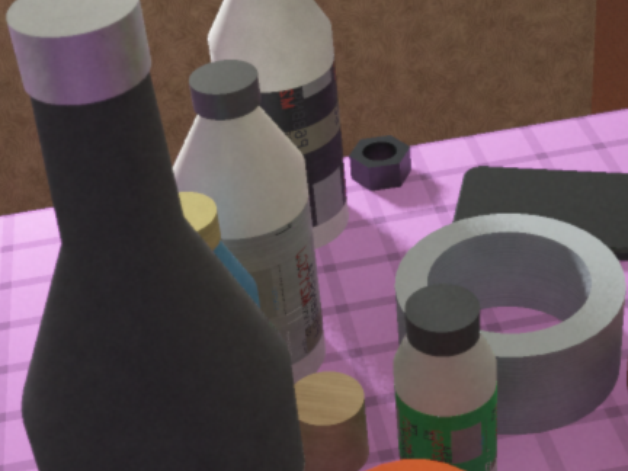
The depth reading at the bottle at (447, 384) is 499mm.
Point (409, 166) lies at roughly 749mm from the camera.
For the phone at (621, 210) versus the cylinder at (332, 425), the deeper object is the phone.
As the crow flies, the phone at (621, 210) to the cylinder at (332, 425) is 240mm.
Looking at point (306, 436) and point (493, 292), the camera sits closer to point (306, 436).
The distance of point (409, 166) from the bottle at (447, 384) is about 269mm.
